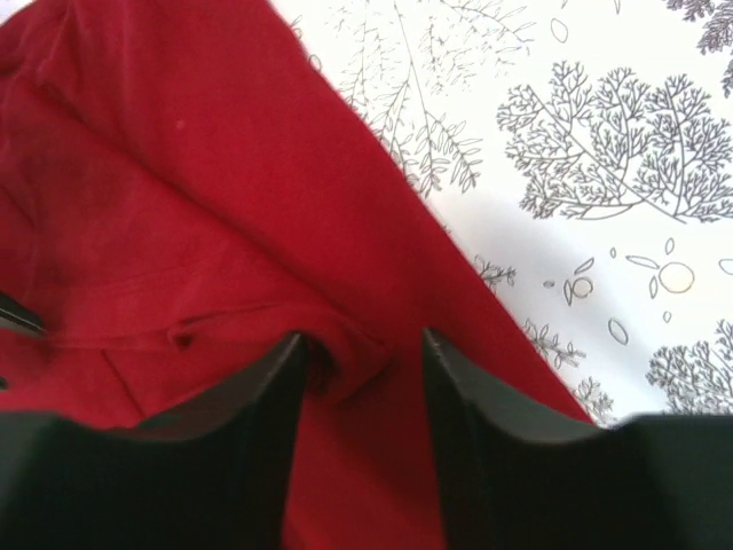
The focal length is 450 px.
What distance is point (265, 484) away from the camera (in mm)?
94

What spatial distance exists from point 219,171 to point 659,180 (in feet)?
0.51

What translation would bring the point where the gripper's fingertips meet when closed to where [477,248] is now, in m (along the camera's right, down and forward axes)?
(0.038, -0.030, 0.002)

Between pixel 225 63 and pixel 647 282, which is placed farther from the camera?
pixel 225 63

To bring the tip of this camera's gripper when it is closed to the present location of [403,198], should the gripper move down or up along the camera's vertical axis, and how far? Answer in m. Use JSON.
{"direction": "up", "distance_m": 0.047}

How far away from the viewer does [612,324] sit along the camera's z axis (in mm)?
136

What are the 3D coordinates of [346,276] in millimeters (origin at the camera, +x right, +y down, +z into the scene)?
(-7, -1, 158)

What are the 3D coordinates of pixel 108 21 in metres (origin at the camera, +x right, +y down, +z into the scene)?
(-0.116, -0.116, 0.200)

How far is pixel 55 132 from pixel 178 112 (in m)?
0.06

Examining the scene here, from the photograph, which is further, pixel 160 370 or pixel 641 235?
pixel 160 370

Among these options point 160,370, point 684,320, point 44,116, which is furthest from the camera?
point 44,116

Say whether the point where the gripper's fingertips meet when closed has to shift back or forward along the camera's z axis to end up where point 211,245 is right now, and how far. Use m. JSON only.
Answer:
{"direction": "forward", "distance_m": 0.019}

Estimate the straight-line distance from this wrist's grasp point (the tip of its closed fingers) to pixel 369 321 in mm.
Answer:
7

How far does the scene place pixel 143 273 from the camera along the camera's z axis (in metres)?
0.18

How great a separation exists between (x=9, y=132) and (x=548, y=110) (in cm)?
23.1

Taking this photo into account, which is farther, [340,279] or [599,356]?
[340,279]

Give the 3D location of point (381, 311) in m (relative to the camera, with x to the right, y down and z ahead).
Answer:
(0.005, 0.010, 0.152)

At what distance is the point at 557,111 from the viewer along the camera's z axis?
0.15 metres

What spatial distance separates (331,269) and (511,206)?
0.07 metres

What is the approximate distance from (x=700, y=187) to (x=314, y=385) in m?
0.13

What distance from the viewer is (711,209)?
0.425 ft

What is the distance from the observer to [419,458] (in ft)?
0.47

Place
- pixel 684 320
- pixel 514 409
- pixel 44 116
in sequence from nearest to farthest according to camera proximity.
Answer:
pixel 514 409 → pixel 684 320 → pixel 44 116

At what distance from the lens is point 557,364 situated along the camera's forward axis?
14.1cm

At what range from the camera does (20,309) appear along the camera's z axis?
17.8cm

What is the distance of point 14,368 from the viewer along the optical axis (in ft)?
0.63

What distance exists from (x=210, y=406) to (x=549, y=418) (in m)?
0.06
